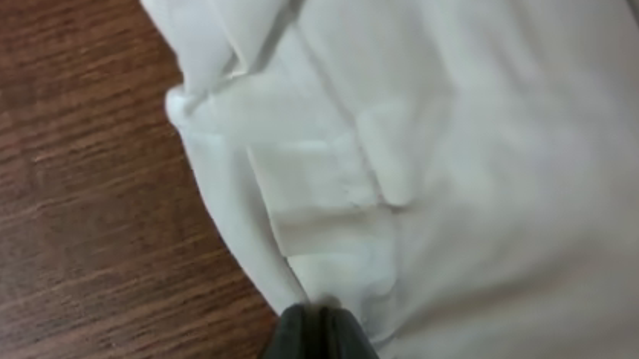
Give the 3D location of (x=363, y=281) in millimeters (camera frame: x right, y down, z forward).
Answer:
(9, 20, 99)

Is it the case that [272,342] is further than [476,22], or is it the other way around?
[476,22]

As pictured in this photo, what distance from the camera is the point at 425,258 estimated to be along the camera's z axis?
0.099m

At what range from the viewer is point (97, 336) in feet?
0.329

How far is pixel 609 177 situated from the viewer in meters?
0.101

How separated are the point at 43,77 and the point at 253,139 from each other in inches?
1.80

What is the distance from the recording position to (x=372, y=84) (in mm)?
99

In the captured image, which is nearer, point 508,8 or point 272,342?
point 272,342

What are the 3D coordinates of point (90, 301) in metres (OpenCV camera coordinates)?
(-0.045, 0.024, 0.100)

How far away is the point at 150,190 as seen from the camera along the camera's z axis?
10.2cm

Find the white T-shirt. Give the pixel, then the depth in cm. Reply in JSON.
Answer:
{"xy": [529, 152], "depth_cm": 10.0}

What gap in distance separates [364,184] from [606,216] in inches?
1.97

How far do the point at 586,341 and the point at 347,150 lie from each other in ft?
0.201

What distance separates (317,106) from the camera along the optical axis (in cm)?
9.9

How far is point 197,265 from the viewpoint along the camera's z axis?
0.334 feet

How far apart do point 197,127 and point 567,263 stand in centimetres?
7.9

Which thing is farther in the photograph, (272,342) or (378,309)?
(378,309)

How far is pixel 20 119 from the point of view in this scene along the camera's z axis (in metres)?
0.101
